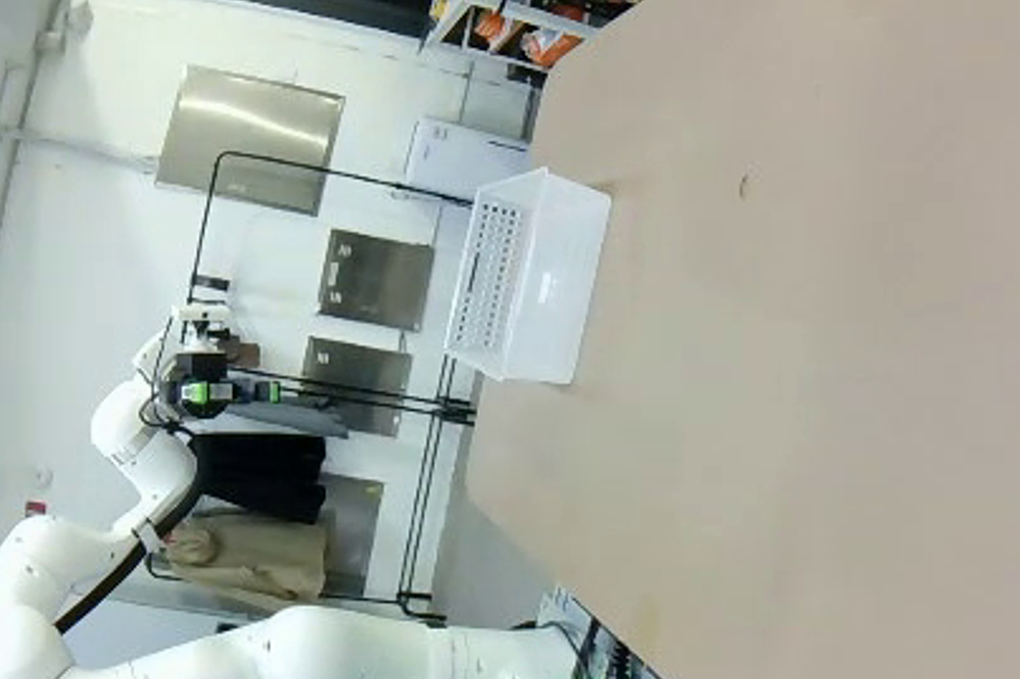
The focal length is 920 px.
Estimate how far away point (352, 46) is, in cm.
384.4
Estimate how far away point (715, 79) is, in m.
0.686
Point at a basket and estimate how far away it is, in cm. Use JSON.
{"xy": [526, 276], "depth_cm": 84.0}
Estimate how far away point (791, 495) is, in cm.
52.5
